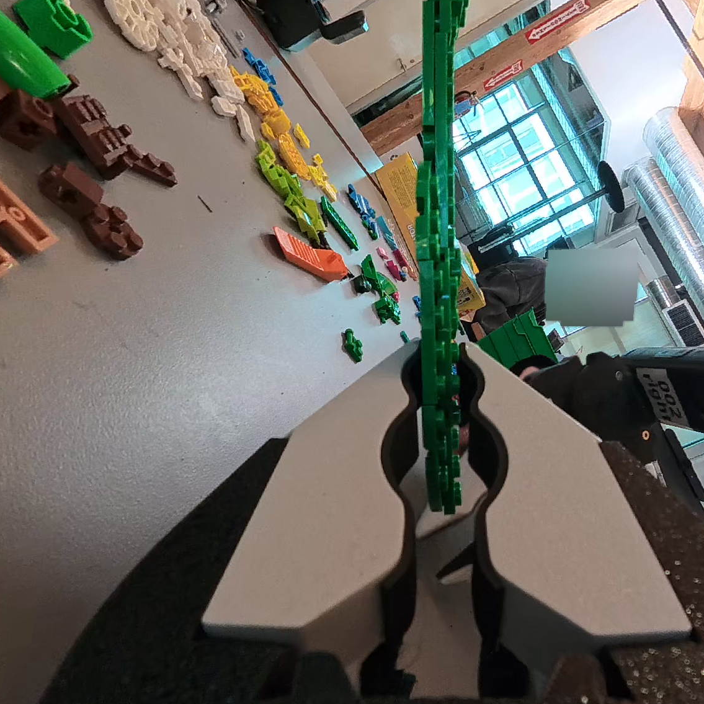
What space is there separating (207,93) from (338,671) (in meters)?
0.302

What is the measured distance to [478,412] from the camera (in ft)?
0.326

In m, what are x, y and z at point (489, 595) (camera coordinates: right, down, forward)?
(0.020, 0.035, 0.067)

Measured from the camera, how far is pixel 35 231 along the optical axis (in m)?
0.133

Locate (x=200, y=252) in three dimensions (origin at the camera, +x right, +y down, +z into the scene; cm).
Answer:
(-5.2, -3.5, 20.3)

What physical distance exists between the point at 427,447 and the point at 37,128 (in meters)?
0.124

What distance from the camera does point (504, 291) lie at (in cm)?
231.1

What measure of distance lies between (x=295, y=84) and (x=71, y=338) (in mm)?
486

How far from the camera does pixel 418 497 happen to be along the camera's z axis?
0.273m

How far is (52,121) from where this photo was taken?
5.86 inches

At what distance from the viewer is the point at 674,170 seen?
458.2 centimetres

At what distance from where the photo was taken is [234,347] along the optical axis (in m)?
0.190

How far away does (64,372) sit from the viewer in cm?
12.3

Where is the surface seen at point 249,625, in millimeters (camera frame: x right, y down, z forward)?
(-12, 35, 64)

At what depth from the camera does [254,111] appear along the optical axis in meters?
0.361
